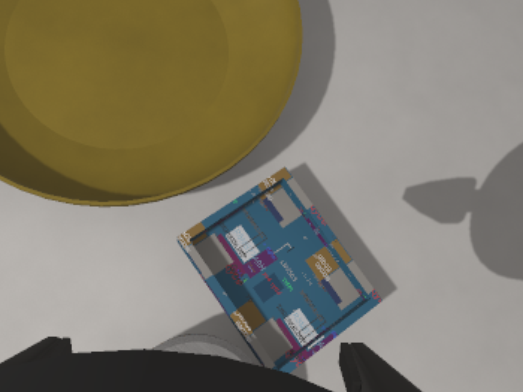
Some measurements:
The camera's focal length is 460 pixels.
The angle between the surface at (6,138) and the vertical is 68°.
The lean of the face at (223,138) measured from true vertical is 67°.
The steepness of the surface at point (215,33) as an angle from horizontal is 0°.
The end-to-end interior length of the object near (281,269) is 3.8 inches.
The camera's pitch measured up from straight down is 18°.
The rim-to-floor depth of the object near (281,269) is 0.5 inches.
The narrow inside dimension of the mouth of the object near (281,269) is 2.9 inches.
